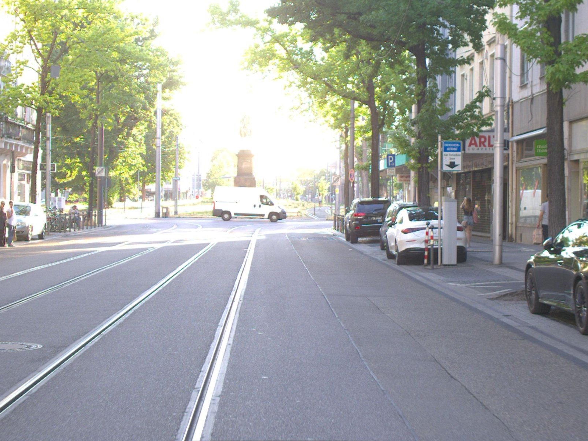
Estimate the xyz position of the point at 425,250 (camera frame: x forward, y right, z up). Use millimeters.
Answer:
(32438, 3384, -763)

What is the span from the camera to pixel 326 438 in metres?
8.11

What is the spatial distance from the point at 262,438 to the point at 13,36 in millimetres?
61964

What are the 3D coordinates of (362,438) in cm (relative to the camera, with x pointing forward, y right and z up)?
(818, 44, -141)

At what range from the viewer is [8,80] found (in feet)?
215

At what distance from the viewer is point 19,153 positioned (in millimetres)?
68784

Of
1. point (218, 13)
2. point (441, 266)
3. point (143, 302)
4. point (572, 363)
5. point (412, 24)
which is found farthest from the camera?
point (218, 13)

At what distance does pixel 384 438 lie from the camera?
8.19 metres

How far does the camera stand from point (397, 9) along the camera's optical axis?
39.4 metres

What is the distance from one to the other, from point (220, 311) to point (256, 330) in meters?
2.70

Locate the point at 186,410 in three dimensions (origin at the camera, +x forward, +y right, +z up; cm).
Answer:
(910, -78, -137)

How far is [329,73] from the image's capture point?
181ft

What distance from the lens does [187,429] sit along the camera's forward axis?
838 cm

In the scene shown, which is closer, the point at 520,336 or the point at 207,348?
the point at 207,348

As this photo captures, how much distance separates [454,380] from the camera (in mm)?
11173

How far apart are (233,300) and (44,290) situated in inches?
131

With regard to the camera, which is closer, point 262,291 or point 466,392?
point 466,392

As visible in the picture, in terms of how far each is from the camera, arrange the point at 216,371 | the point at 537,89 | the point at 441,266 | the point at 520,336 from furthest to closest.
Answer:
the point at 537,89
the point at 441,266
the point at 520,336
the point at 216,371

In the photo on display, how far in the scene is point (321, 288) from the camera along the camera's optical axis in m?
22.4

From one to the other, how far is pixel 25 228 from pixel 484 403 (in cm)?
3483

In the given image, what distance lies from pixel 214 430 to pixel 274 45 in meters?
48.0

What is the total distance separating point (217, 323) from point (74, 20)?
39280mm
